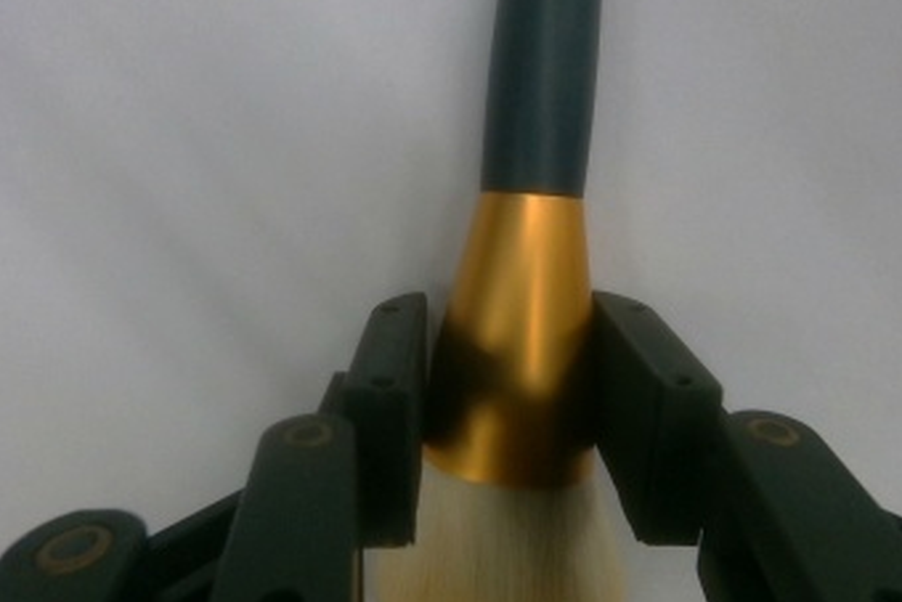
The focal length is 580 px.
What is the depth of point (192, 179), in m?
0.11
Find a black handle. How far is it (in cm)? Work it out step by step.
Location: (547, 14)
Edges: (489, 81), (592, 90)
Apparent size = √((592 - 489)² + (90 - 81)²) = 103 px
True size ≈ 1.5 cm
Depth = focal length × true size / apparent size = 580 × 1.5 / 103 = 8.4 cm
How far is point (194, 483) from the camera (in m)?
0.12
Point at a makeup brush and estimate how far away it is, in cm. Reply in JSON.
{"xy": [513, 555], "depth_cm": 7.8}
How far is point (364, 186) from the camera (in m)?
0.11
